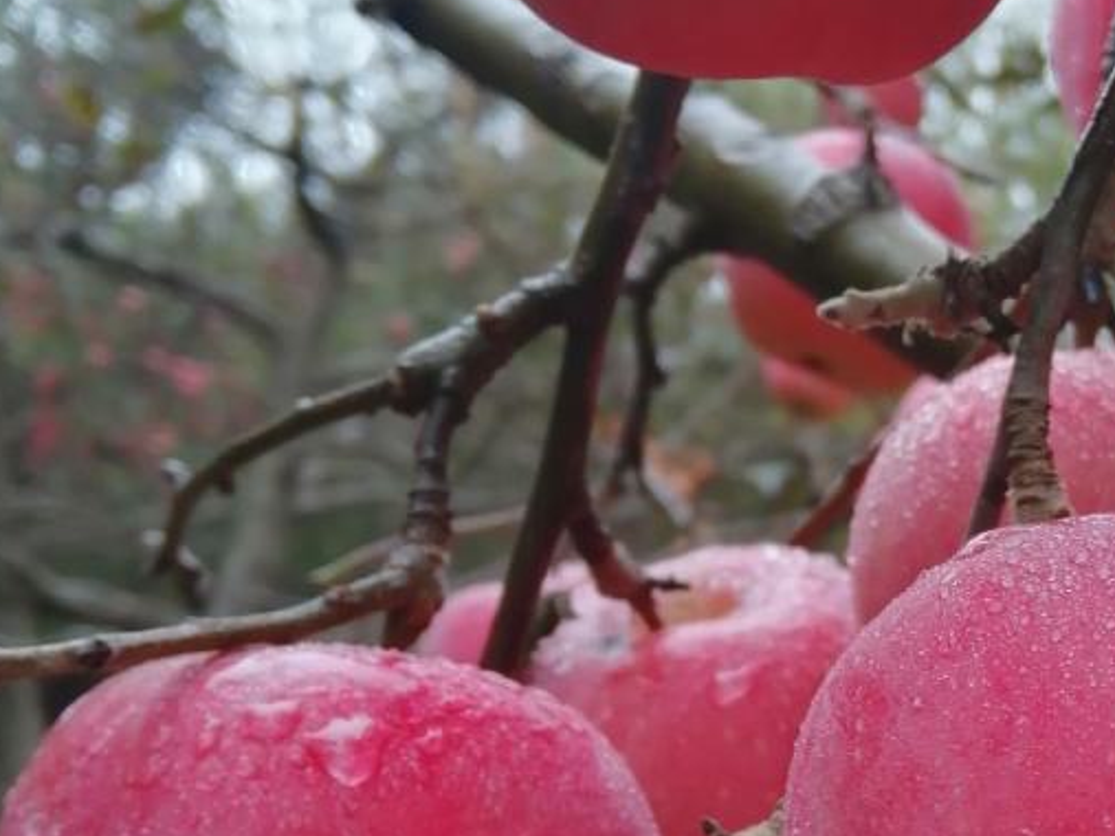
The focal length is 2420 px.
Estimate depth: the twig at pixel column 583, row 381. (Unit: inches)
Its depth is about 13.9in.
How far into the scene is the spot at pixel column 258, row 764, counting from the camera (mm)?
The camera is 295mm from the spot at pixel column 258, row 764.
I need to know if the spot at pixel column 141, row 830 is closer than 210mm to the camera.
no
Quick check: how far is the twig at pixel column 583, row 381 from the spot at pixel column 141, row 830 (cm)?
Looks like 9.6cm.
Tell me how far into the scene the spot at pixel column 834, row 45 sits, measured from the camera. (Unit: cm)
Close to 28.8cm.
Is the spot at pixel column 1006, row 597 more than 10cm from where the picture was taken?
yes
